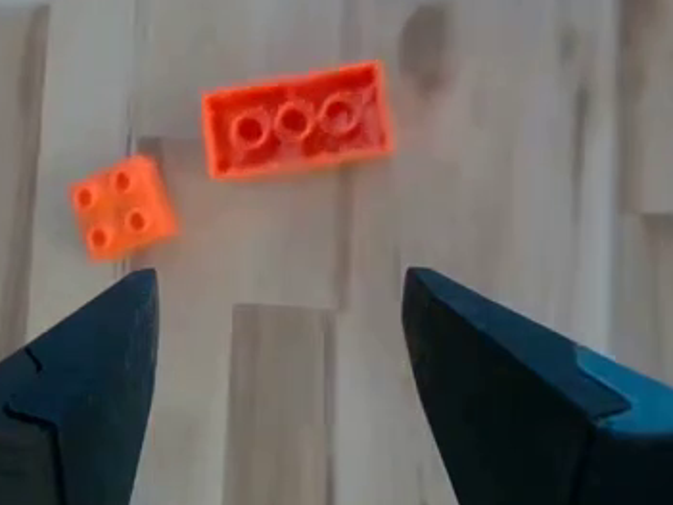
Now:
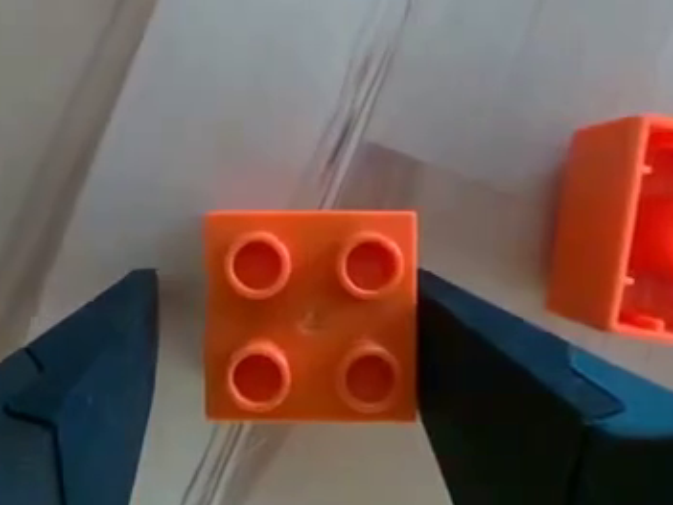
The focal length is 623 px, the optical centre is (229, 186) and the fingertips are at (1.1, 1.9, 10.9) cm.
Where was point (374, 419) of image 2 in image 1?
[146, 236]
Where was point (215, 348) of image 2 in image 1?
[83, 233]
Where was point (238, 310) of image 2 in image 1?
[86, 215]
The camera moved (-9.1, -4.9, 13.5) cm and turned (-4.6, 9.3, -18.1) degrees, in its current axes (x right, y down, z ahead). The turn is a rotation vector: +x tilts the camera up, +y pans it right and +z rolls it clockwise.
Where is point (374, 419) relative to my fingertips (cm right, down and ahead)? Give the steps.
Same point in image 1: (146, 236)
Lens distortion: small
Corrected for the turn = (146, 236) rotated by (4.6, -9.3, 18.1) degrees = (38, 142)
Shift in x = 38 - 374 = -336 px
Pixels from centre = 38 - 229 = -191 px
Depth = (focal length × move right - pixels from centre × move ahead) / shift = (623 × (-9.1) - (-191) × 13.5) / (-336) = (-5669.3 - (-2578.5)) / (-336) = -3090.8 / (-336) = 9.2 cm
Right of the camera = (x - centre x) × depth / focal length = (374 - 229) × 9.2 / 623 = 2.1 cm
Down from the camera = (y - centre y) × depth / focal length = (419 - 186) × 9.2 / 623 = 3.4 cm
From the fingertips = (right, down, depth) - fingertips = (2.1, 3.4, 9.2) - (1.1, 1.9, 10.9) = (1.0, 1.5, -1.7) cm
Between the fingers? yes
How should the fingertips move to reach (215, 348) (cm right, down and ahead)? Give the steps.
Same point in image 1: (83, 233)
Lens distortion: small
Corrected for the turn = (83, 233) rotated by (4.6, -9.3, 18.1) degrees = (-27, 118)
Shift in x = -27 - 215 = -242 px
Pixels from centre = -27 - 229 = -256 px
Depth = (focal length × move right - pixels from centre × move ahead) / shift = (623 × (-9.1) - (-256) × 13.5) / (-242) = (-5669.3 - (-3456)) / (-242) = -2213.3 / (-242) = 9.1 cm
Right of the camera = (x - centre x) × depth / focal length = (215 - 229) × 9.1 / 623 = -0.2 cm
Down from the camera = (y - centre y) × depth / focal length = (348 - 186) × 9.1 / 623 = 2.4 cm
From the fingertips = (right, down, depth) - fingertips = (-0.2, 2.4, 9.1) - (1.1, 1.9, 10.9) = (-1.3, 0.5, -1.8) cm
Between the fingers? yes
